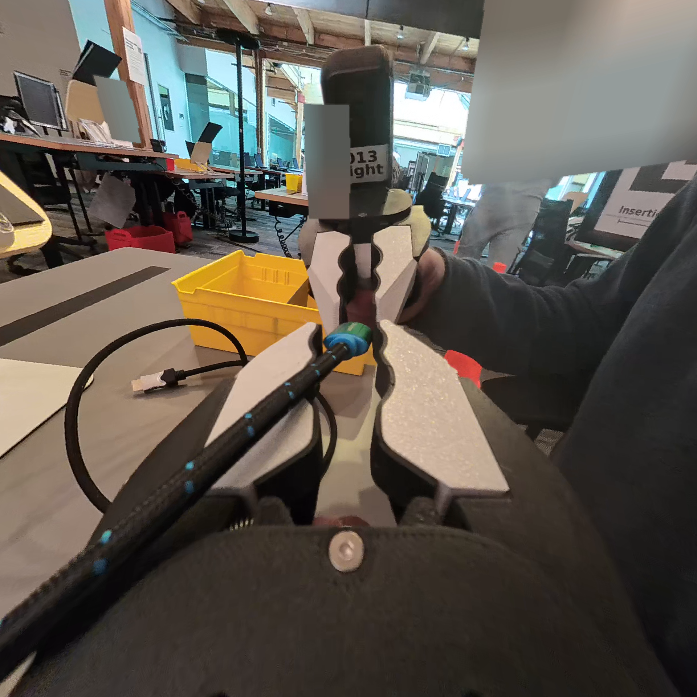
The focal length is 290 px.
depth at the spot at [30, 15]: 432.6 cm
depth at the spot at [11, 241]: 28.1 cm
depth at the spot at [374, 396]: 41.0 cm
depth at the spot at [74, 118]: 191.9 cm
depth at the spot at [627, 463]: 20.0 cm
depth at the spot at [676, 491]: 16.8 cm
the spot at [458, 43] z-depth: 471.3 cm
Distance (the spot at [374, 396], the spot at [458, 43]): 680.9 cm
